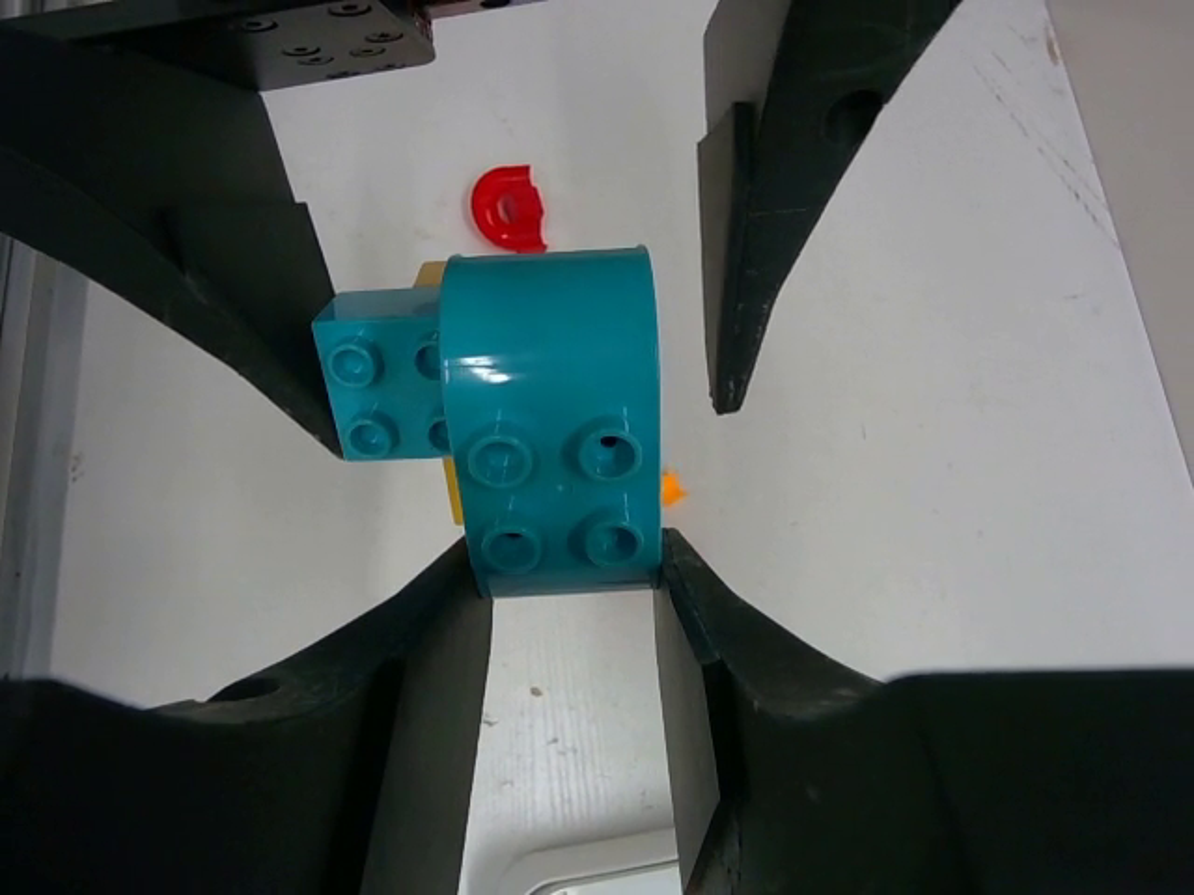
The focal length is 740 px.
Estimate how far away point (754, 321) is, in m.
0.139
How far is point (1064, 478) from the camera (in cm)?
48.9
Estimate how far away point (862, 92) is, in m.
0.096
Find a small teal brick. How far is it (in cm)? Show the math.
Location: (375, 336)
Endpoints: (374, 292), (386, 459)
Size in the image = √((386 - 374)² + (459 - 292)²) = 167 px
Actual size ≈ 3.2 cm
Depth = focal length × actual size / size in the image = 740 × 3.2 / 167 = 14.2 cm
